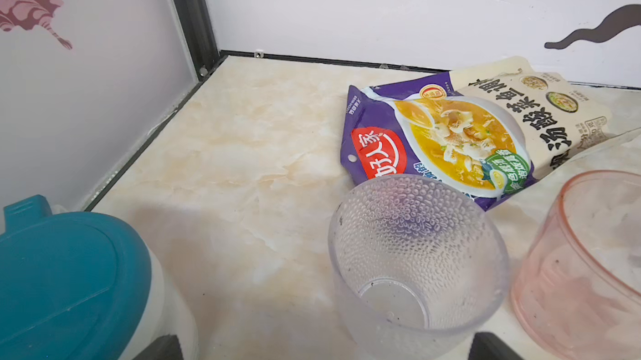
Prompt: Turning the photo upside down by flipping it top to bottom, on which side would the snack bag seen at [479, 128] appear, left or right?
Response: right

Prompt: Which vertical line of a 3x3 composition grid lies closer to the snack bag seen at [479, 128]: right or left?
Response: right

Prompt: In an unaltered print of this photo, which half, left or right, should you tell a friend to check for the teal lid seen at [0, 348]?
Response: left

